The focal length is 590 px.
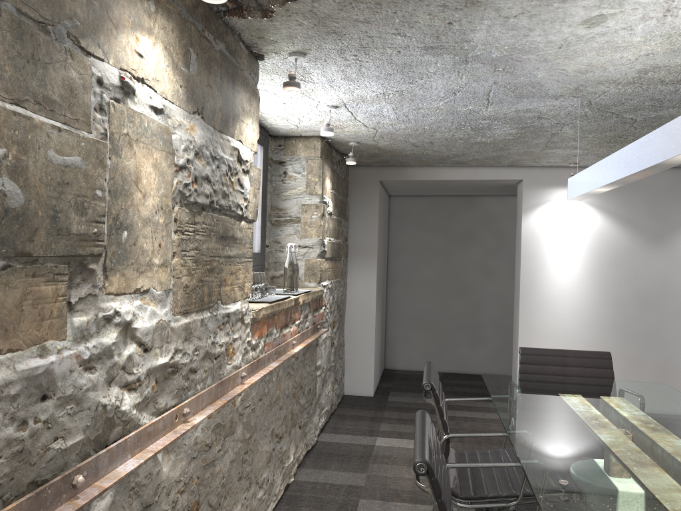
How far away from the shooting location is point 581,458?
1813 mm

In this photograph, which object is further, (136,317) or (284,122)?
(284,122)

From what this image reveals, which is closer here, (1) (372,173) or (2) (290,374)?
(2) (290,374)

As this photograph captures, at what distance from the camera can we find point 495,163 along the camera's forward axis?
5.16 metres

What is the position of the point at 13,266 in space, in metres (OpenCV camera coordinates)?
(-0.60, 0.02, 1.08)

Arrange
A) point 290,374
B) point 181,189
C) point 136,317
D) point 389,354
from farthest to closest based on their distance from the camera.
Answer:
1. point 389,354
2. point 290,374
3. point 181,189
4. point 136,317

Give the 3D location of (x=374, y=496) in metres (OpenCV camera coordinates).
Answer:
(0.18, 1.31, 3.21)

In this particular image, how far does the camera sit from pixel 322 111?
3.47 metres

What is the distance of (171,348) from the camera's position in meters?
1.75

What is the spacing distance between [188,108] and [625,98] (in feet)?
7.45

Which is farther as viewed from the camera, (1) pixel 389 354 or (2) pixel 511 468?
(1) pixel 389 354

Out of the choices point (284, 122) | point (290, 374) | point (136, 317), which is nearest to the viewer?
point (136, 317)

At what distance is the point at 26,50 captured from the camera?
110 centimetres

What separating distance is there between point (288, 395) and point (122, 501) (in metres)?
1.82

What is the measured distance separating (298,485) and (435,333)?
369 centimetres

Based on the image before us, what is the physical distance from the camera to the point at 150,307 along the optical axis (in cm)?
162

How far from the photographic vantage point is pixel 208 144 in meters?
1.97

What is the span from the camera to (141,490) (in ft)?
5.21

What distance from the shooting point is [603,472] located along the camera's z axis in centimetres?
169

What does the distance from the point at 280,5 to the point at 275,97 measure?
1.19 m

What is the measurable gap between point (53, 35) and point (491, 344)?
6.11 metres

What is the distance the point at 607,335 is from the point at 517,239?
1155 millimetres

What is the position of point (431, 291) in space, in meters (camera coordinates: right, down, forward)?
(1.05, 0.41, 6.76)
